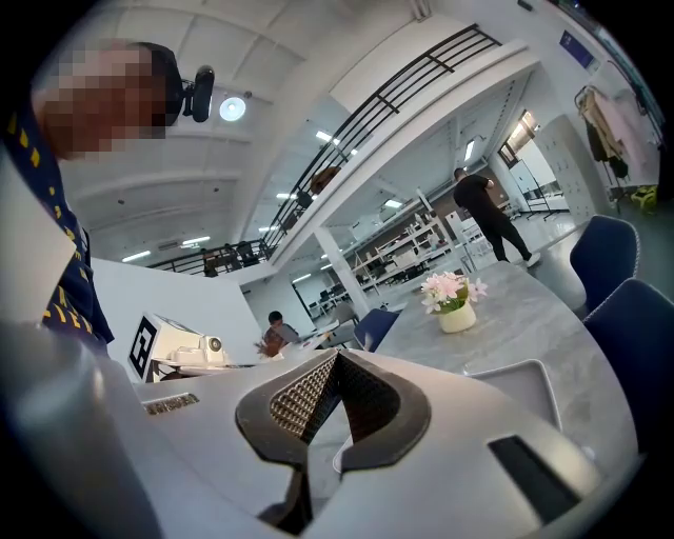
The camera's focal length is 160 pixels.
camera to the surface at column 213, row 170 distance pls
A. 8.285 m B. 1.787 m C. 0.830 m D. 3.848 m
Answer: D.
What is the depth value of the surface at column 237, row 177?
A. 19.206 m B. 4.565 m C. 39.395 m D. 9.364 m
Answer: B.
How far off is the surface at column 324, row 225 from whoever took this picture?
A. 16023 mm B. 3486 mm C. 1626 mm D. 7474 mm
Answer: B.
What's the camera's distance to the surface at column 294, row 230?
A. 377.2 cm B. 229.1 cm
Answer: A.
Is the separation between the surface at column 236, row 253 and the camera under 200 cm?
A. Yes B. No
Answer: B.
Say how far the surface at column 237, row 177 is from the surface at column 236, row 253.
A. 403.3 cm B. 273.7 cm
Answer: B.
